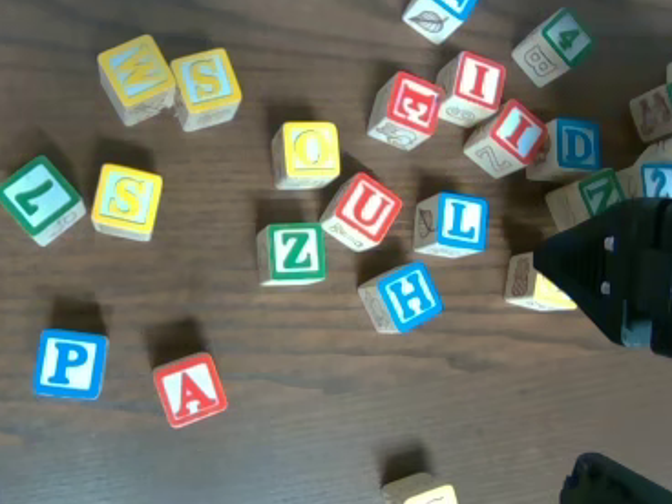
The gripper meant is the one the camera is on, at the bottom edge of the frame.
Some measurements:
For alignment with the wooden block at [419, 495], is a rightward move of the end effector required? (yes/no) yes
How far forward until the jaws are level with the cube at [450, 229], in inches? 9.4 inches
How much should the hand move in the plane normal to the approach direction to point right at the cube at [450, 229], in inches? right 3.8 inches, down 1.9 inches
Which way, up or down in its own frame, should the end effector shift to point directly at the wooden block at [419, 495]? down
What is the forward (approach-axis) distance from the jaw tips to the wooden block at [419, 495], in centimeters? 15.9 centimeters
